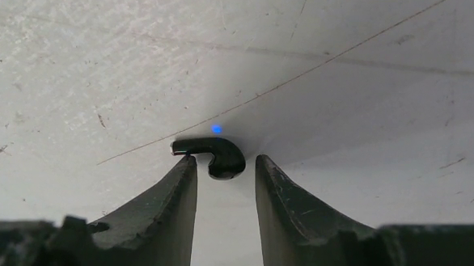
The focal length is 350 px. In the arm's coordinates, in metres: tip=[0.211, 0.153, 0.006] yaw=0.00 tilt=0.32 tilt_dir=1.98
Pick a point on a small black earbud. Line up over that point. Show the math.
Small black earbud: pixel (226, 165)
Spot straight below the gripper: (224, 161)
Offset right in the image: about 0.002 m
Offset up in the image: about -0.001 m
Image right, in the arm's axes = (cos(yaw), sin(yaw)) = (cos(0.00), sin(0.00)) = (1.000, 0.000)
Image up, in the arm's axes = (-sin(yaw), cos(yaw)) = (0.000, 1.000)
Move = offset right * image right + offset up * image up = 0.002 * (1.000, 0.000) + (-0.001) * (0.000, 1.000) = (0.002, -0.001) m
Target = tip + move = (0.211, 0.153) + (0.002, -0.001) = (0.213, 0.152) m
Length of the move = sqrt(0.002^2 + (-0.001)^2) = 0.002 m
Lined up to begin with (within 0.02 m)? 0.002 < 0.02, so yes
